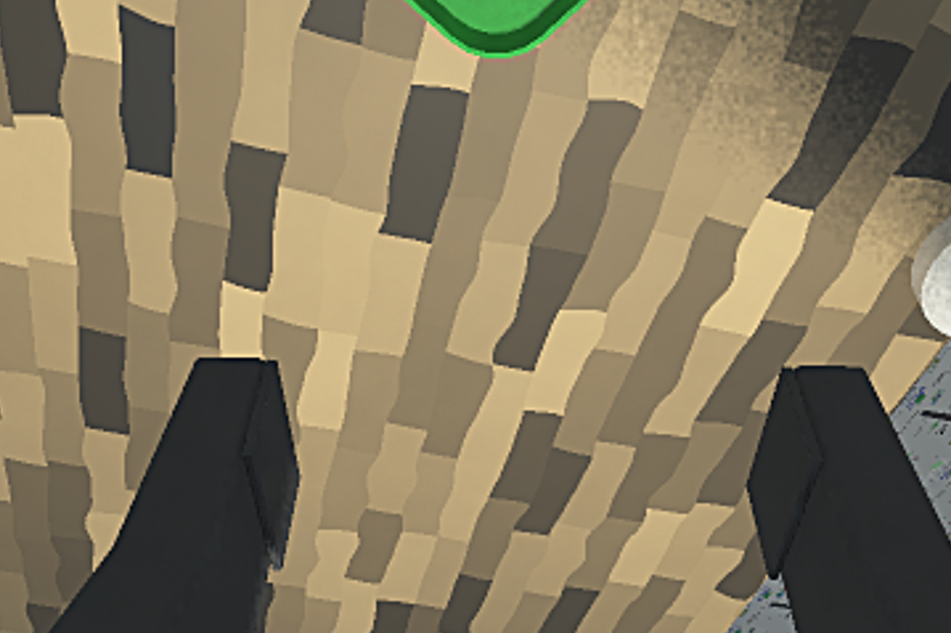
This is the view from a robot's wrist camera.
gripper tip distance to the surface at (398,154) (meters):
0.362
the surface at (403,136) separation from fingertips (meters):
0.357
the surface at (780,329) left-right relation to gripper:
right
